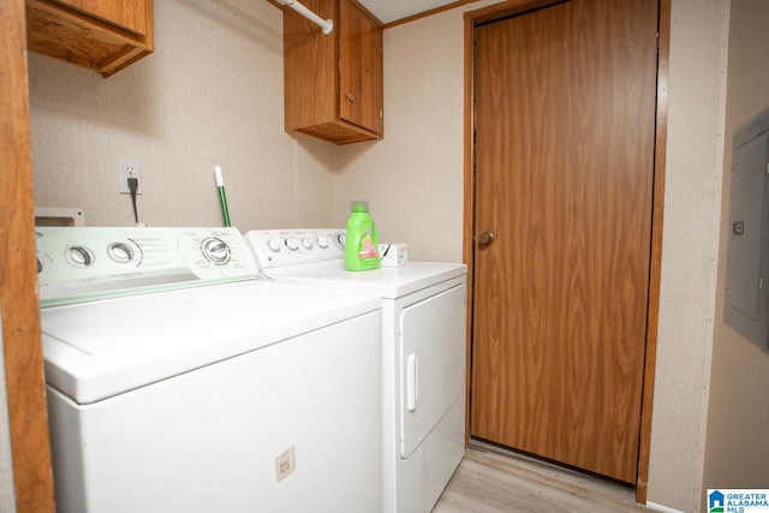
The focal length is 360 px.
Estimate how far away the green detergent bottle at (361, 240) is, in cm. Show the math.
Endpoints: (358, 200), (363, 271)
Actual size: about 30.3 cm
Size in pixels = sqrt((363 - 358)^2 + (271 - 200)^2) = 71 px
Distance = focal length * actual size / size in pixels = 360 * 30.3 / 71 = 153.6 cm
